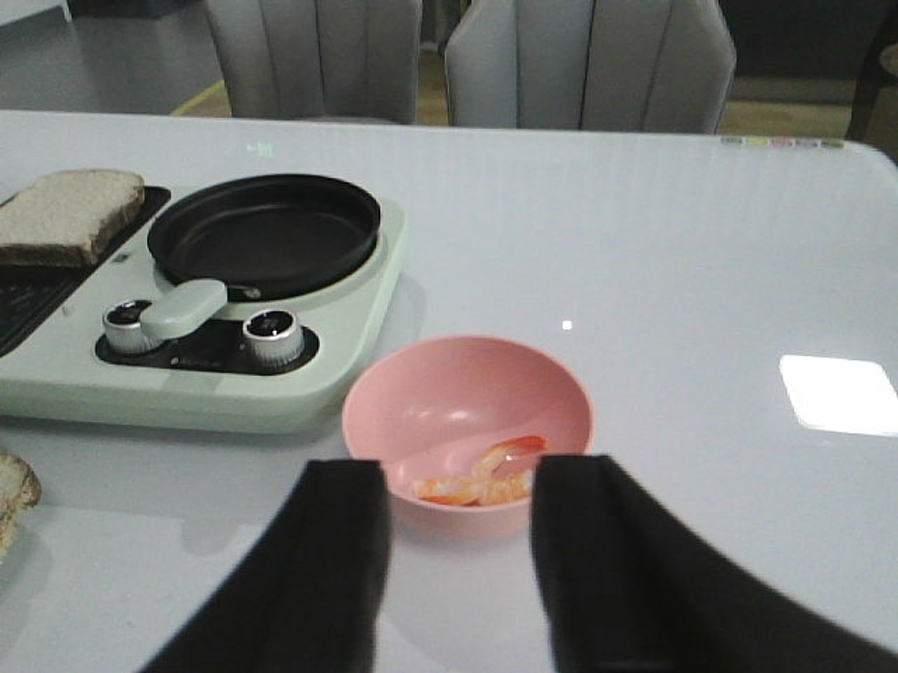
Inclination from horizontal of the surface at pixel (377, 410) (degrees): 62
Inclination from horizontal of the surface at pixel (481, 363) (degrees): 59
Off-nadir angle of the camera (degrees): 53
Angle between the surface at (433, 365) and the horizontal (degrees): 59
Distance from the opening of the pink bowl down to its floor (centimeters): 4.5
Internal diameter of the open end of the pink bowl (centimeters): 12.2
